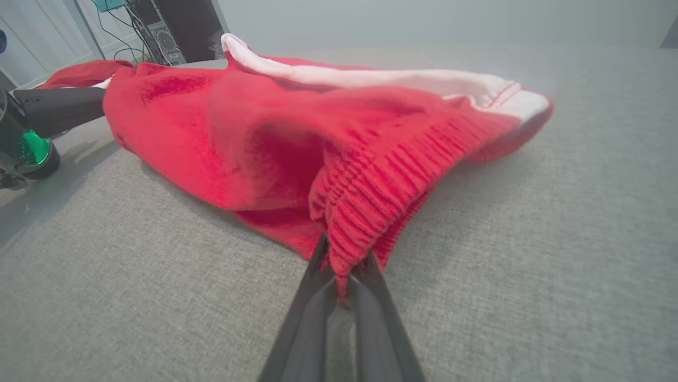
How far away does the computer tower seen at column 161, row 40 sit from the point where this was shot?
101.1 centimetres
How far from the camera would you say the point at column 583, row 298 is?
8.2 centimetres
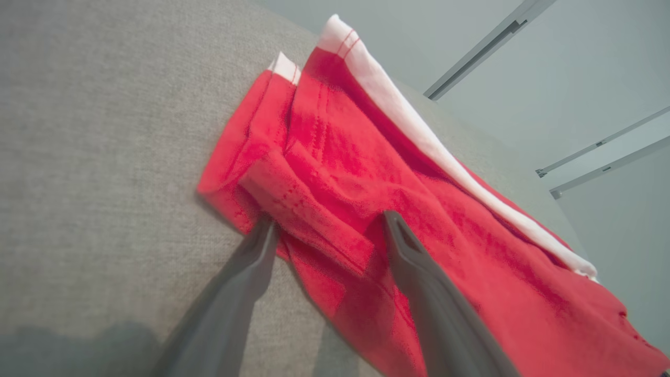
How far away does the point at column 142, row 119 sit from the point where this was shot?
9.7 centimetres
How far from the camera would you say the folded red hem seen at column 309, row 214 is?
9.5 centimetres
